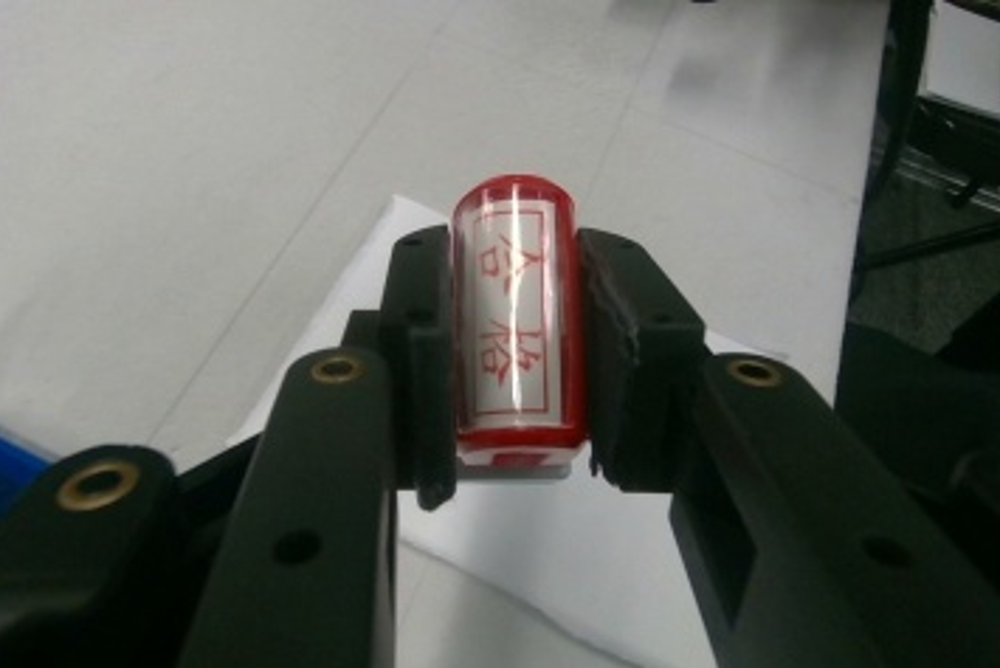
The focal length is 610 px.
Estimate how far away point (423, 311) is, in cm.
8.7
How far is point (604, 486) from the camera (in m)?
0.192
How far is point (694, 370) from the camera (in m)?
0.084
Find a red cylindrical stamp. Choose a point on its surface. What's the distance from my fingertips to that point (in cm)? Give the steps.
Where the fingertips would meet: at (497, 311), depth ≈ 10.8 cm
Red cylindrical stamp: at (516, 336), depth ≈ 9.9 cm
Ahead = object depth - fingertip depth = 9.9 - 10.8 = -0.9 cm
Right of the fingertips ≈ 0.3 cm
Down from the fingertips ≈ 0.4 cm
Total distance = sqrt(ahead^2 + right^2 + down^2) = sqrt((-0.9)^2 + 0.3^2 + 0.4^2) = 1.0 cm
